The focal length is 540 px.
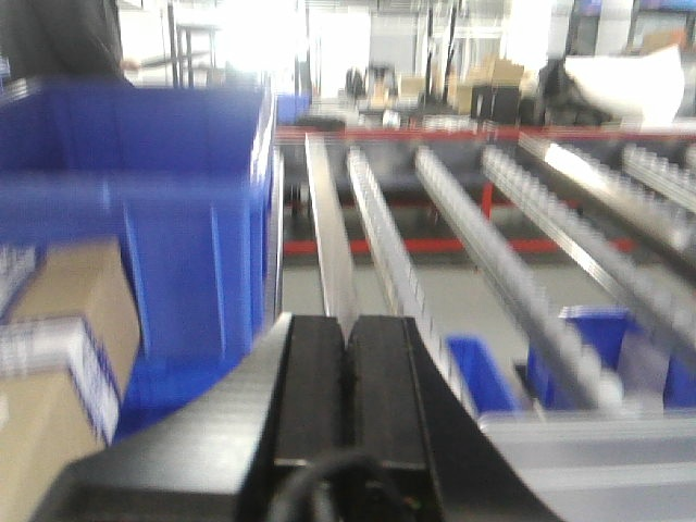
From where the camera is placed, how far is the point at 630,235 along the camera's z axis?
835mm

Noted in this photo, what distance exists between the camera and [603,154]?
4.011ft

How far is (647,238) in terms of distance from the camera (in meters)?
0.800

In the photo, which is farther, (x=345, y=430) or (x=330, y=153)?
(x=330, y=153)

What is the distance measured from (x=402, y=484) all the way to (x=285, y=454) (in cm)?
1.8

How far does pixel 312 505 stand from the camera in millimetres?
71

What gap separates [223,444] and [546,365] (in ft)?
1.842

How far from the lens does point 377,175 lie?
45.86 inches

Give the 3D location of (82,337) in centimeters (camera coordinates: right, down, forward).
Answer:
(-16.2, 6.6, 34.9)

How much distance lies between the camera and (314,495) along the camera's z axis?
0.236 feet

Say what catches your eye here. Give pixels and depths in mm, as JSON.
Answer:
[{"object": "brown cardboard box", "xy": [65, 310], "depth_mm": 349}]

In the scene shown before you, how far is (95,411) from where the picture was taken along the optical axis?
36.0cm

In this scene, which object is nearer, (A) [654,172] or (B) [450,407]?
(B) [450,407]

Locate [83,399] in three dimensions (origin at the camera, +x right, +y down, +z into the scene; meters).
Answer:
(-0.159, 0.105, 0.345)

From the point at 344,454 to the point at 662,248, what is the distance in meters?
0.835

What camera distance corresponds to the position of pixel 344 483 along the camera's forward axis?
7.3 cm

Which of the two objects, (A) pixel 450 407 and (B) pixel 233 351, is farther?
(B) pixel 233 351

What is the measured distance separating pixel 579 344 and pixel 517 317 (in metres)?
0.101
